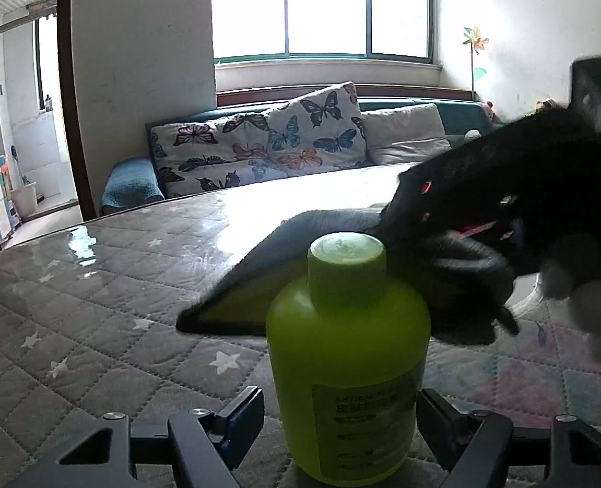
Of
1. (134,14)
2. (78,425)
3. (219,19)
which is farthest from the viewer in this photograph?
(219,19)

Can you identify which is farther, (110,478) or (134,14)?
(134,14)

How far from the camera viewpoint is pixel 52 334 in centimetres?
29.7

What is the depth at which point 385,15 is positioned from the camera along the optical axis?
2.730 meters

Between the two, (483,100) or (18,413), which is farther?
(483,100)

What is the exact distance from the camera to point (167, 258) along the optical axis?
0.421 meters

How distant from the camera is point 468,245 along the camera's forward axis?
0.498ft

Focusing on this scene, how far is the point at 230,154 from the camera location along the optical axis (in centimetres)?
182.2

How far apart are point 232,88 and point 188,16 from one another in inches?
31.99

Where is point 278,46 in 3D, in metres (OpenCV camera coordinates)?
(-0.197, -1.486, 2.630)

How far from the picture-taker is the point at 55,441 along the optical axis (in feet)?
0.622

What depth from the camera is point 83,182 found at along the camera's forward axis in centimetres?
183.0

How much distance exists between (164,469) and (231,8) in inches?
115.84

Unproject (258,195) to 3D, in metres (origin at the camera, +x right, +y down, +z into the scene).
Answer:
(-0.068, -0.078, 0.615)

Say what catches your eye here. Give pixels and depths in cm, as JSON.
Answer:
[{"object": "green bottle", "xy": [347, 361], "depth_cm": 10.9}]

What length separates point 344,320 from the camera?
0.112 meters

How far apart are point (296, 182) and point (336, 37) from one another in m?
2.564

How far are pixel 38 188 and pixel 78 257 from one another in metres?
3.980
